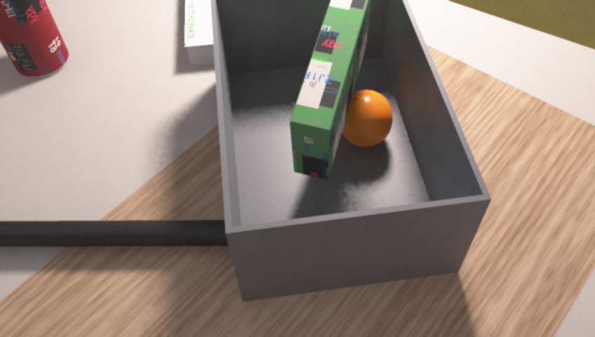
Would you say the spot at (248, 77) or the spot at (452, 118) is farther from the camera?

the spot at (248, 77)

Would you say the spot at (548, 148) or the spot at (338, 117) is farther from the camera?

the spot at (548, 148)

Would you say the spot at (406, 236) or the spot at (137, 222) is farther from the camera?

the spot at (137, 222)

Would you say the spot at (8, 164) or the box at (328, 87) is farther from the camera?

the spot at (8, 164)

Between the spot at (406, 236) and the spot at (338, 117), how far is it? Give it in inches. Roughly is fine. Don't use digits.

five inches

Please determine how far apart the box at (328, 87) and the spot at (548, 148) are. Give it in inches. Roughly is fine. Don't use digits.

eleven inches

